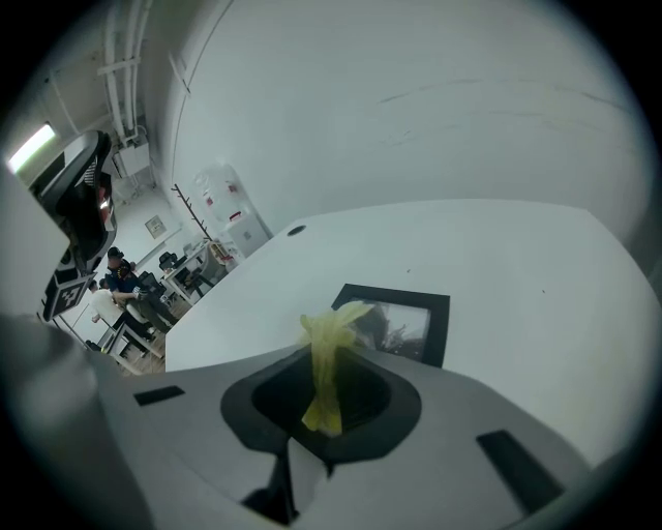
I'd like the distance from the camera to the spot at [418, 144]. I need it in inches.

approx. 16.2 inches

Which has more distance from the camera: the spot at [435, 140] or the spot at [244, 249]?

the spot at [244, 249]

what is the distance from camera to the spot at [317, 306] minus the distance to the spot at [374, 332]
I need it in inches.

approx. 2.6 inches

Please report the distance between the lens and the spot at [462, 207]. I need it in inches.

approx. 9.8 inches

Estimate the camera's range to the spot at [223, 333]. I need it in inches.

approx. 8.5 inches

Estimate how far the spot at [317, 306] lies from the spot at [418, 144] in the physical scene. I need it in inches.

approx. 23.7 inches

